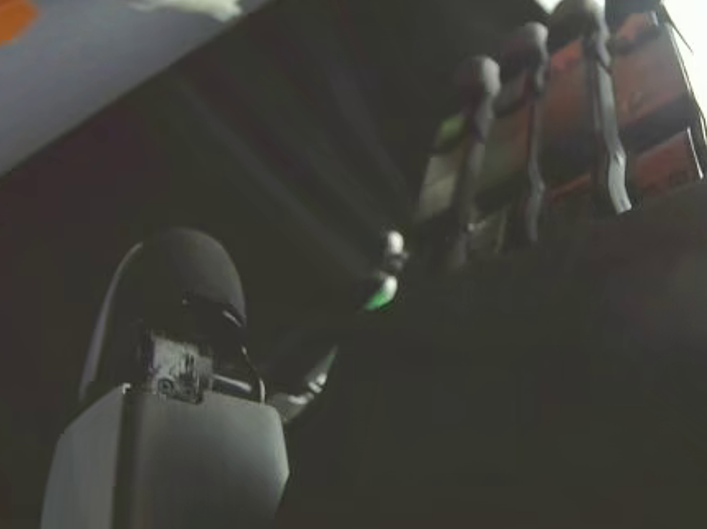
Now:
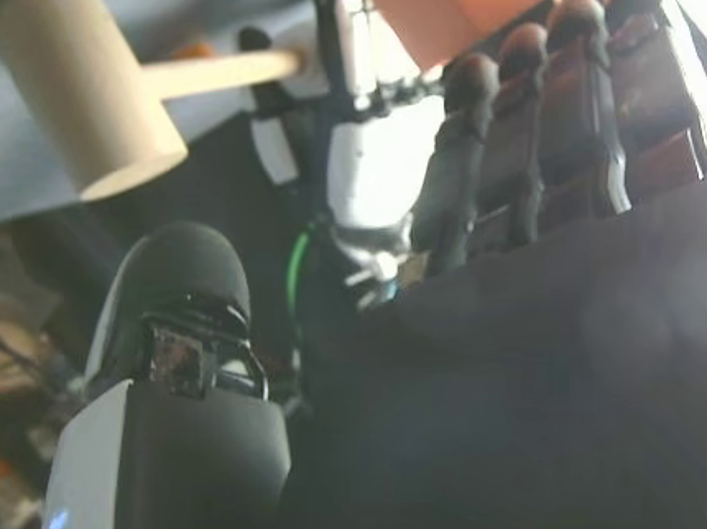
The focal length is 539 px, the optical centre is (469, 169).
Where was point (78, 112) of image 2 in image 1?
out of view
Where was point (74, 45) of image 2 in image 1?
out of view
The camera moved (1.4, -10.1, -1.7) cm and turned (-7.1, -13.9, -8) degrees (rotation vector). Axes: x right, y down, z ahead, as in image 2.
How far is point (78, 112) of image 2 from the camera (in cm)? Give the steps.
In image 1: out of view, so can't triangulate
Depth ≈ 18.8 cm
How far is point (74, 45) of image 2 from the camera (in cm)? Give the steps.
In image 1: out of view, so can't triangulate
Depth ≈ 19.2 cm
